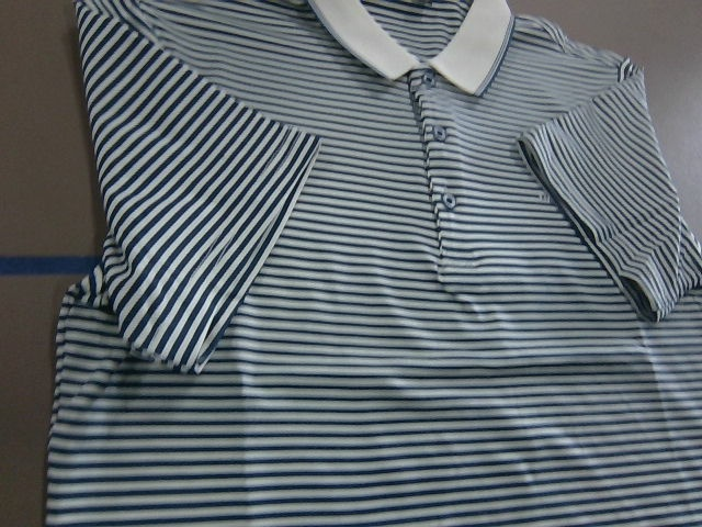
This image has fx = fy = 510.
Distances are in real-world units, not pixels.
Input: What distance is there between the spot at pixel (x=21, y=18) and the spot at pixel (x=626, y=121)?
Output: 19 inches
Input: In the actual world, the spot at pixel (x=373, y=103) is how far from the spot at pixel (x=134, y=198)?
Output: 8 inches
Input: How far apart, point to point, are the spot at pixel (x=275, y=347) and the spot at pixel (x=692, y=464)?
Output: 12 inches
